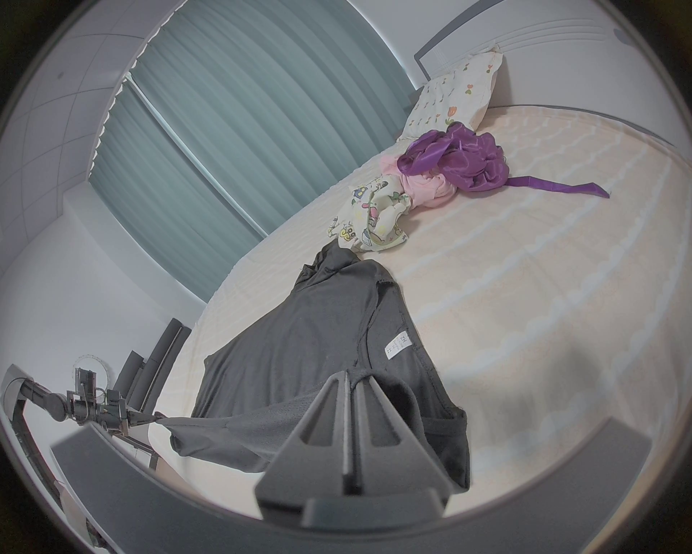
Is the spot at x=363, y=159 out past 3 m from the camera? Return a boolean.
False
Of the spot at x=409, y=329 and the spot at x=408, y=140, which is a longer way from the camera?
The spot at x=408, y=140.
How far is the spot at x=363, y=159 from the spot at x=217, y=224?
1.516 m.
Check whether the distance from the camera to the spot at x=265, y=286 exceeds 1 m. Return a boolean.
False
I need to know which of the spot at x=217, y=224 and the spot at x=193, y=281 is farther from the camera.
The spot at x=193, y=281.
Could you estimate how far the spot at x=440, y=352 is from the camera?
0.165 m.
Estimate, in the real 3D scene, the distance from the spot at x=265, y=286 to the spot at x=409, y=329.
0.527 m.
